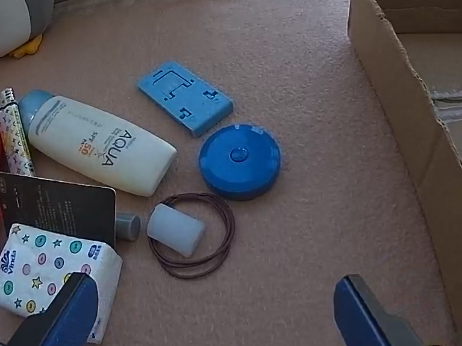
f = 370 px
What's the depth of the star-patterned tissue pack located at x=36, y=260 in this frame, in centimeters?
The depth is 19.1 cm.

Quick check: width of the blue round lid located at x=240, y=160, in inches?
Around 1.9 in across.

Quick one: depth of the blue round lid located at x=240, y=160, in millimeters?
Its depth is about 222 mm.

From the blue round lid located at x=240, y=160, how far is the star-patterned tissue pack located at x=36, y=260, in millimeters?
About 134 mm apart.

